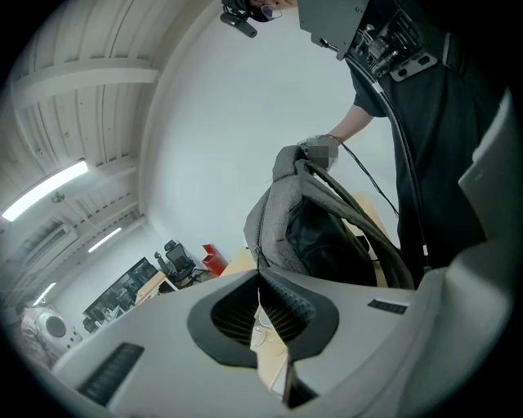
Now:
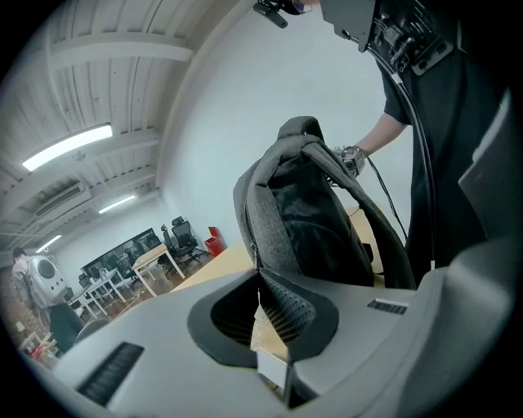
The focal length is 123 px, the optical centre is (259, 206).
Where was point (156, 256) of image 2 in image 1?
[157, 286]
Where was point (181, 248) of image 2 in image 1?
[180, 272]
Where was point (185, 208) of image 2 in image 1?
[175, 230]
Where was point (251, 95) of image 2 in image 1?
[223, 109]
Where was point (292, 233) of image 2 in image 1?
[307, 265]
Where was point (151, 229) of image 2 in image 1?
[144, 259]
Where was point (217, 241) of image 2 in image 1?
[215, 258]
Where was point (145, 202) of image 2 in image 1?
[133, 232]
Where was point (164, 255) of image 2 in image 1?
[164, 282]
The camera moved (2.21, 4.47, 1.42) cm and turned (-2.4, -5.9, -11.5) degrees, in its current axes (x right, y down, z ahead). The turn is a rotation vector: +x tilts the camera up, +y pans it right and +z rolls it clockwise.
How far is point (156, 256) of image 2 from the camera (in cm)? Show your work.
Match in image 1: (157, 286)
Lens distortion: too large to triangulate
Estimated depth: about 185.8 cm
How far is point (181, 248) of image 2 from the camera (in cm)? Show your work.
Match in image 1: (180, 272)
Lens distortion: too large to triangulate
Estimated depth: about 259.3 cm
